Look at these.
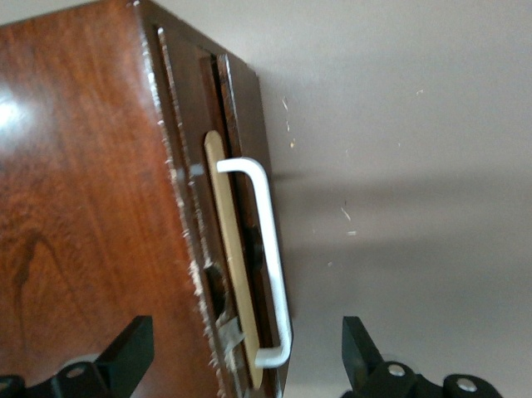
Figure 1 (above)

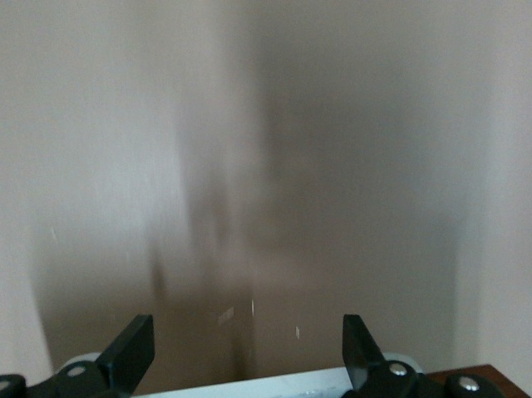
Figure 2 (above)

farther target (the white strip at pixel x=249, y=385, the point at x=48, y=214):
point at x=48, y=214
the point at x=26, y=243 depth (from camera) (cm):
24
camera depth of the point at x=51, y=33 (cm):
22
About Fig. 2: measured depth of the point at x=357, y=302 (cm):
29
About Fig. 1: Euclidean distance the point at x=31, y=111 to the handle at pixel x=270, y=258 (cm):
17
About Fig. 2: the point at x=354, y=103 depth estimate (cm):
25
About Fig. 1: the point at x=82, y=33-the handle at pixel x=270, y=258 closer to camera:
point at x=82, y=33
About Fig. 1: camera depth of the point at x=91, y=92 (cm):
17
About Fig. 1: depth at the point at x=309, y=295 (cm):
41
